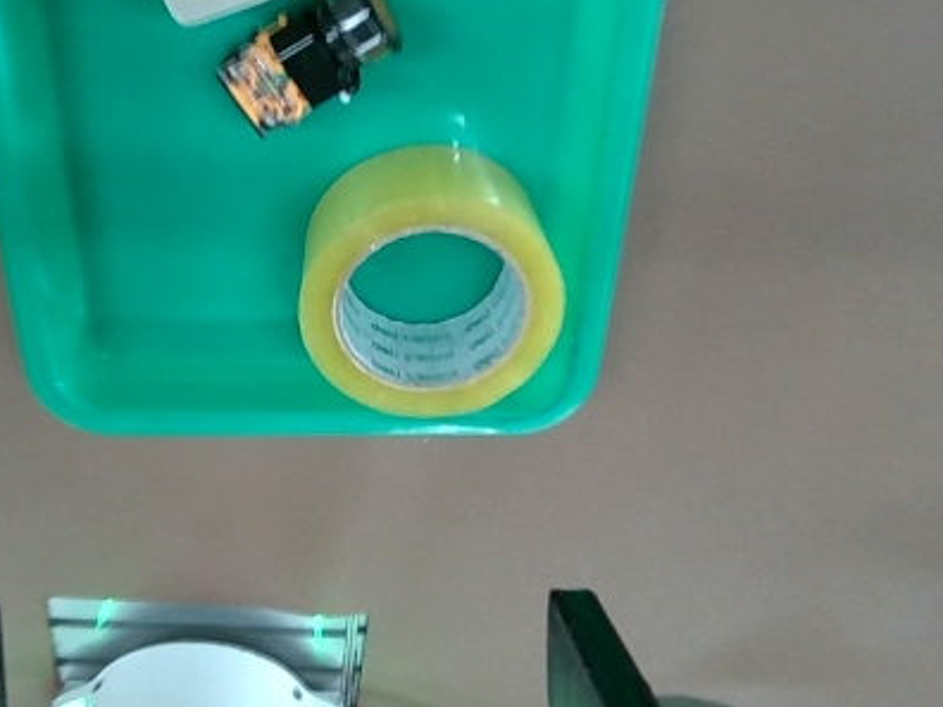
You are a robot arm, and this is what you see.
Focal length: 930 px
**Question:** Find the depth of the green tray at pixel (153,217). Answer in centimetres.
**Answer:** roughly 41.6 centimetres

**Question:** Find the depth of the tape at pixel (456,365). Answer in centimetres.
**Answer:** roughly 41.4 centimetres

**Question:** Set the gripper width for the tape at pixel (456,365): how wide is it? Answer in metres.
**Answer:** roughly 0.106 metres

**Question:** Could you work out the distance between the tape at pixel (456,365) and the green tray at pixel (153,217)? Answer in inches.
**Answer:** roughly 6.0 inches

